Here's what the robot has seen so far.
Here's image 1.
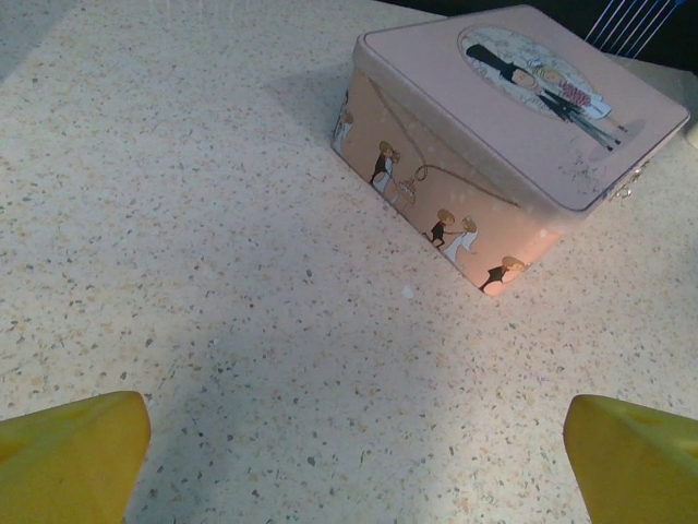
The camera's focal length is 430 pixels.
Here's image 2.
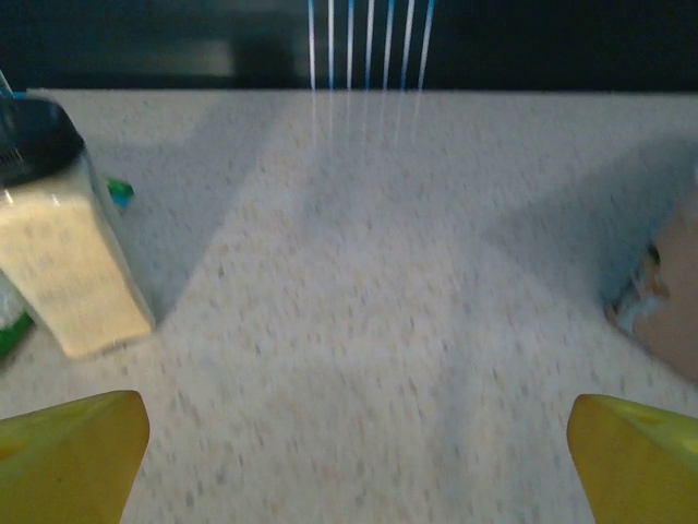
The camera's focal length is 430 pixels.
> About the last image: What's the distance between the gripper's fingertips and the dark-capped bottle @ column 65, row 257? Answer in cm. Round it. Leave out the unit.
13
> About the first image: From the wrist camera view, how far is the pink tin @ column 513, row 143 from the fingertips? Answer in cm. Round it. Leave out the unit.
20
